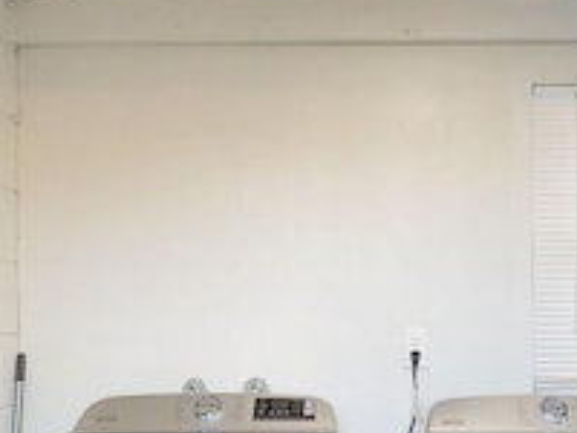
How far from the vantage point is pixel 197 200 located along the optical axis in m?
2.44

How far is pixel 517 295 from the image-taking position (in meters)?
2.28

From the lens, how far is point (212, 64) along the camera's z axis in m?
2.48

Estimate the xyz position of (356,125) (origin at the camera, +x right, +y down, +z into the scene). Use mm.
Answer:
(207, -255, 2404)

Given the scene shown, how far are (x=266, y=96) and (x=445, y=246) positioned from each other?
0.68 metres

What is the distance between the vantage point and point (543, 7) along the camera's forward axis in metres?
2.33

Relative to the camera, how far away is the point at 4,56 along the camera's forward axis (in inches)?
98.1

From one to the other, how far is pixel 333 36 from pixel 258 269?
70cm

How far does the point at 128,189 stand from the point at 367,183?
70cm

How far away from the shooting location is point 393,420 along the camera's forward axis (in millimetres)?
2279

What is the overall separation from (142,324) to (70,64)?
79 centimetres

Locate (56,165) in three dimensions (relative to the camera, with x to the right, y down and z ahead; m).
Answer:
(-0.66, -0.13, 2.51)

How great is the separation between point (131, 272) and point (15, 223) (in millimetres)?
359

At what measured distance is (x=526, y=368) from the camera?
7.38ft

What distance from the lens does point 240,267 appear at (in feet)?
7.88

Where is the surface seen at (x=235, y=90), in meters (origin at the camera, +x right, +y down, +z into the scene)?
(-0.14, -0.35, 2.47)

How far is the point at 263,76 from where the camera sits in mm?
2454

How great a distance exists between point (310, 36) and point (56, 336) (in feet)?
3.73
